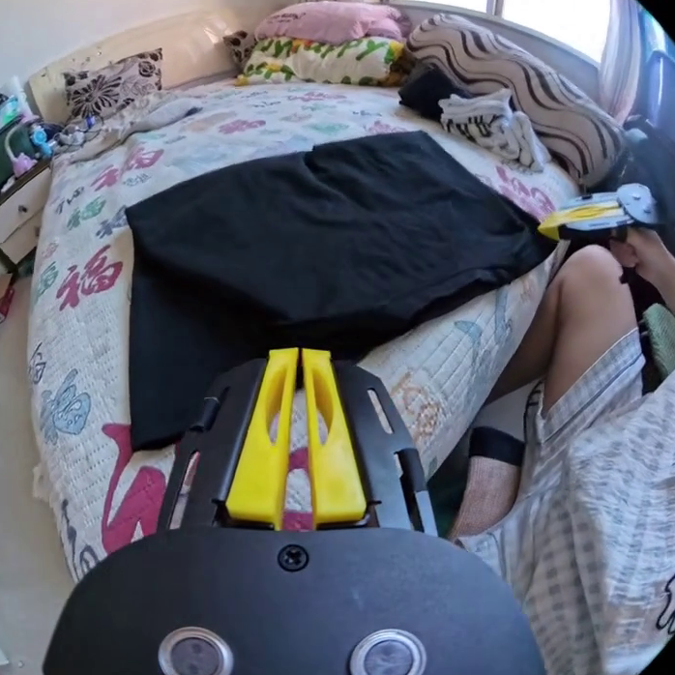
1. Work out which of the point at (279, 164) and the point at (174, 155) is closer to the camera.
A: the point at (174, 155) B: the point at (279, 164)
B
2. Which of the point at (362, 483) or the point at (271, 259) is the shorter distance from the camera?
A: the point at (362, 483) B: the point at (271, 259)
A
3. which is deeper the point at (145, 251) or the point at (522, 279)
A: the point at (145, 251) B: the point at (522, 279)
B
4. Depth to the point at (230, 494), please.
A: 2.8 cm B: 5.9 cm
B
